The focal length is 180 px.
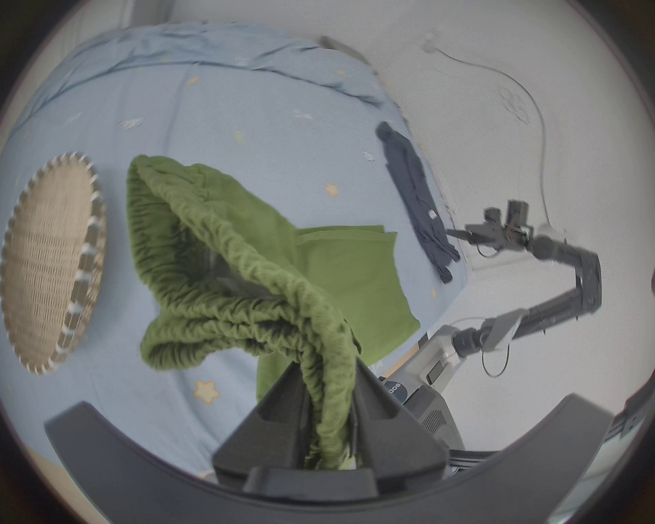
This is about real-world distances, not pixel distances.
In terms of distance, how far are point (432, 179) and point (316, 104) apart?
647mm

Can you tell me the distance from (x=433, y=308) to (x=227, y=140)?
685 millimetres

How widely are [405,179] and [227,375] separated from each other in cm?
71.5

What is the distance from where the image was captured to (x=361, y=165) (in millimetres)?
456

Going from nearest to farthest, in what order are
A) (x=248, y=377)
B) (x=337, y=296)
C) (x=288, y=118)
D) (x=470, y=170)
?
(x=248, y=377)
(x=337, y=296)
(x=288, y=118)
(x=470, y=170)

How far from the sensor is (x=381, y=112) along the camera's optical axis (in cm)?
65.4

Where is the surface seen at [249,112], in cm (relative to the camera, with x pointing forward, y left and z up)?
(30.1, 17.4, 33.4)

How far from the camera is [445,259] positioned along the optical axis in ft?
1.90

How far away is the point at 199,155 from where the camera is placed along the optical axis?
0.23 metres

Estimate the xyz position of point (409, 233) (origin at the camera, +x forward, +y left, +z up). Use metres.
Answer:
(0.507, -0.252, 0.089)

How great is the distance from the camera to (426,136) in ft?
2.52

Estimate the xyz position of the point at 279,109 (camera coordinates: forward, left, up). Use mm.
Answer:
(346, 120, 380)

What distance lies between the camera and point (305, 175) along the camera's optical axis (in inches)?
13.57

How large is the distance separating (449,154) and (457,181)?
0.15 metres

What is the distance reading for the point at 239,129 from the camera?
283 millimetres

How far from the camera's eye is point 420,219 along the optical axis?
0.53 meters

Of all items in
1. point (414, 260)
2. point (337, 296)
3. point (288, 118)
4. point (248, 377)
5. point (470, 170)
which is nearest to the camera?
point (248, 377)

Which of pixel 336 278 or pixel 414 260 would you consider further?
pixel 414 260

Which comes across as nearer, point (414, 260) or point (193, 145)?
point (193, 145)

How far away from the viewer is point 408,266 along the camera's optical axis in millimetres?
465

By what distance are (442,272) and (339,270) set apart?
43.6cm

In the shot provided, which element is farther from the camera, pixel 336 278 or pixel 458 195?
pixel 458 195

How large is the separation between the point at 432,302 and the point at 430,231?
9.52 inches
